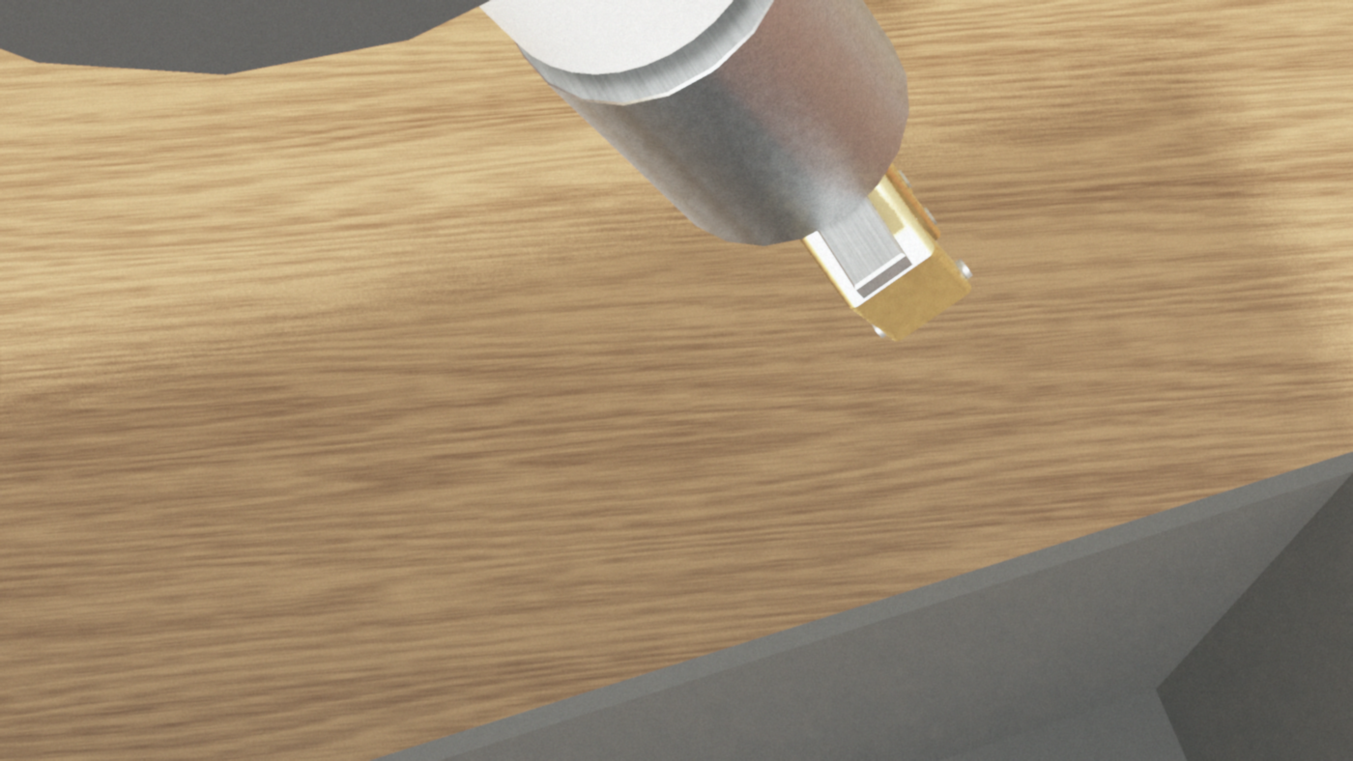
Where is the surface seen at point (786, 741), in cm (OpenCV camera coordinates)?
(2.6, 8.5, 49.4)

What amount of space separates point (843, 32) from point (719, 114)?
0.03 meters

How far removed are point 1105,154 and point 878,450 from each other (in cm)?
12.9

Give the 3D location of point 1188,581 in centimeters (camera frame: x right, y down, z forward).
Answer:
(11.8, 4.6, 48.3)

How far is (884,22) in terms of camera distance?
0.69m

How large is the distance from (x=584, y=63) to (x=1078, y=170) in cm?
36.0

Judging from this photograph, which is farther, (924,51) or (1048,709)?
(924,51)

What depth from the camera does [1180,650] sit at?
1.816 feet

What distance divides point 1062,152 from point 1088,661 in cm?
20.2

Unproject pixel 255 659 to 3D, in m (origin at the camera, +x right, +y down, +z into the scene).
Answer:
(-0.118, 0.078, 0.589)

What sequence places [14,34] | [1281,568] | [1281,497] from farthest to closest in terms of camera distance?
[1281,568] → [1281,497] → [14,34]

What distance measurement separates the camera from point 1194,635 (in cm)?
54.2

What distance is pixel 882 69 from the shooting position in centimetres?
37.6

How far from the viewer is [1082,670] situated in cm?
53.5

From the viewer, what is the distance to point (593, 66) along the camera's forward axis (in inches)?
13.21

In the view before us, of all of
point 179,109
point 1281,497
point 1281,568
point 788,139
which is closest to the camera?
point 788,139

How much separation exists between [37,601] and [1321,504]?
0.35m

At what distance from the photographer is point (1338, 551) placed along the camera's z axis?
45.8 cm

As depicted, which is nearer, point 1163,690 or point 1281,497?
point 1281,497

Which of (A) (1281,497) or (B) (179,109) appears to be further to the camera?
(B) (179,109)

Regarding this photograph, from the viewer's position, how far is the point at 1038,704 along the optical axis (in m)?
0.56

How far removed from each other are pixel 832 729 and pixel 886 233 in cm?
16.0

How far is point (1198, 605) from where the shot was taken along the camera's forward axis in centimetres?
51.0
